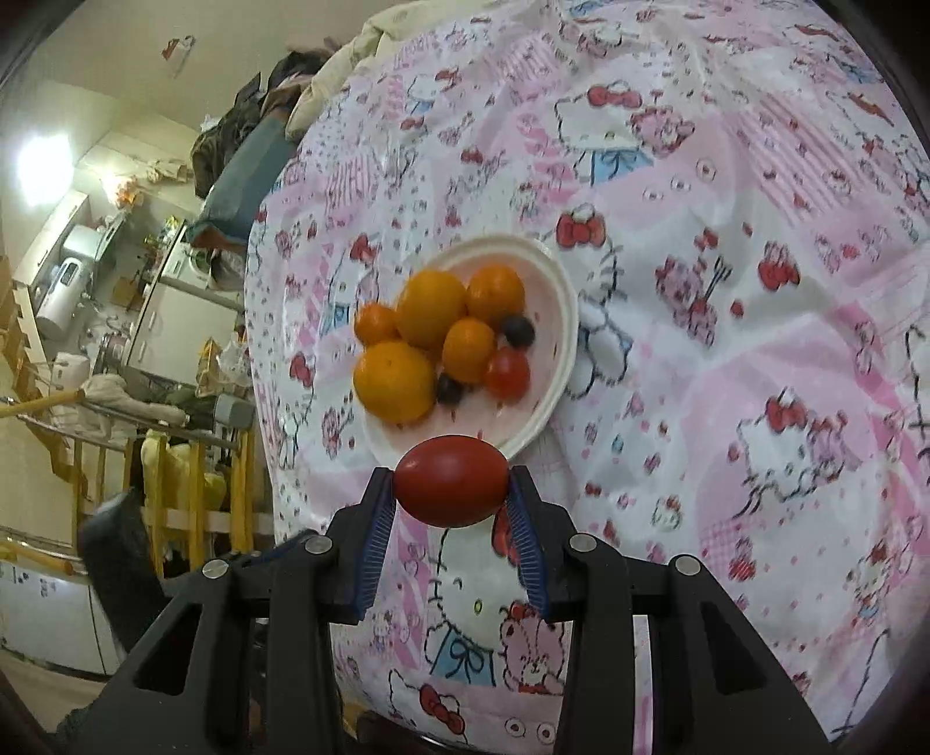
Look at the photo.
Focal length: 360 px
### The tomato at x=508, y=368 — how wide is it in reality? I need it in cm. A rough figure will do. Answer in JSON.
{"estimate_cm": 3}

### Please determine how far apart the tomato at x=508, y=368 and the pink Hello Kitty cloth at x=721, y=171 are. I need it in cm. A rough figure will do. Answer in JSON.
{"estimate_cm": 20}

